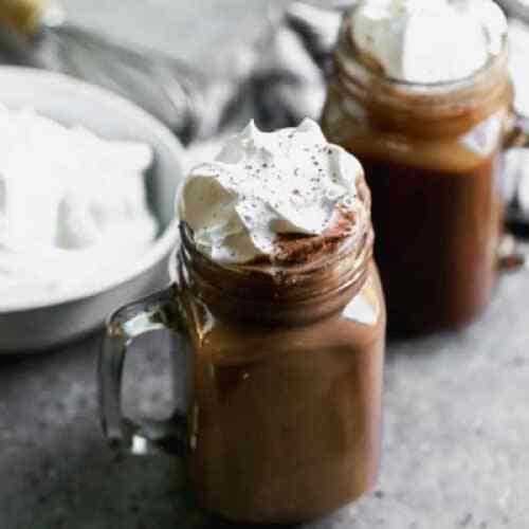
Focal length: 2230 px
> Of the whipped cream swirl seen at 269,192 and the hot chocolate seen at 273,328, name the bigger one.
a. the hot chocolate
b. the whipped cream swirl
a.
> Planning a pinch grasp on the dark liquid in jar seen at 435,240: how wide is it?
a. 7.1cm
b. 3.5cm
a.
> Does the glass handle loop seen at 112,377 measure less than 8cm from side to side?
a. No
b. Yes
b.
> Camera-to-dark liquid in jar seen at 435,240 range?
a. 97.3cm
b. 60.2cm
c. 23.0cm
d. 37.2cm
a.
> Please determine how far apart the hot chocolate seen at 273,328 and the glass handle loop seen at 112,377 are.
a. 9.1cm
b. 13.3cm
a.
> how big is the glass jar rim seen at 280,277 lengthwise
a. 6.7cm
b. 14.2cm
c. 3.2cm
a.
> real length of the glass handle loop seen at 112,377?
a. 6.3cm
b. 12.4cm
a.
